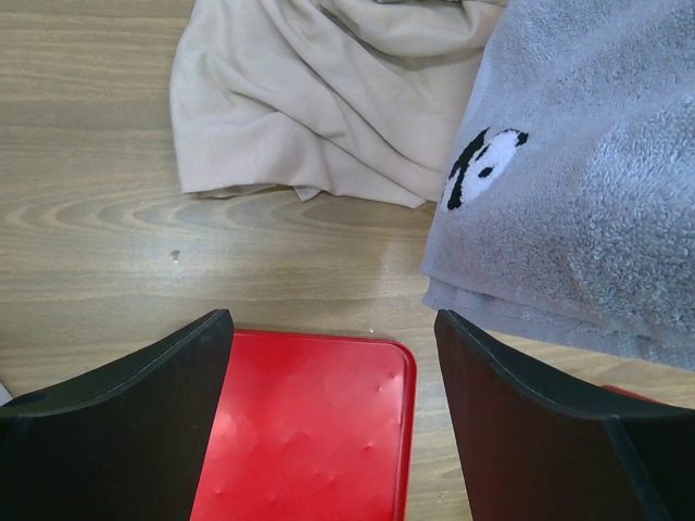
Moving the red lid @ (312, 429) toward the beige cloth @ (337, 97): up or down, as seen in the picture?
Up.
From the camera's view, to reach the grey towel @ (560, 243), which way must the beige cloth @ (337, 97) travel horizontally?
Right.
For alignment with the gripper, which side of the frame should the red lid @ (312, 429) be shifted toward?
Right.
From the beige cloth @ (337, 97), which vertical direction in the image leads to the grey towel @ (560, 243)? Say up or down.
Down.
